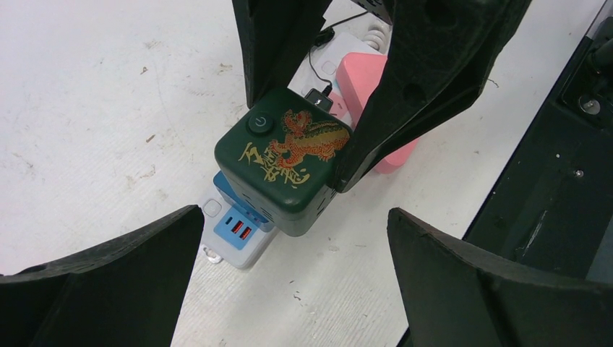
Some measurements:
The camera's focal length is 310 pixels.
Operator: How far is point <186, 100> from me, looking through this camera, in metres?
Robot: 0.373 m.
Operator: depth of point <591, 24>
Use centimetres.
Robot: 47.4 cm.
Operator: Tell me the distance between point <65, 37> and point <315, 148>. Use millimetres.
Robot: 410 mm.
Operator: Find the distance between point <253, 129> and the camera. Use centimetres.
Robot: 15.6 cm.
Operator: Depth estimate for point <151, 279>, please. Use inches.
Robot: 4.0 in.
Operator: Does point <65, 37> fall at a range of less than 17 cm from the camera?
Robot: No.
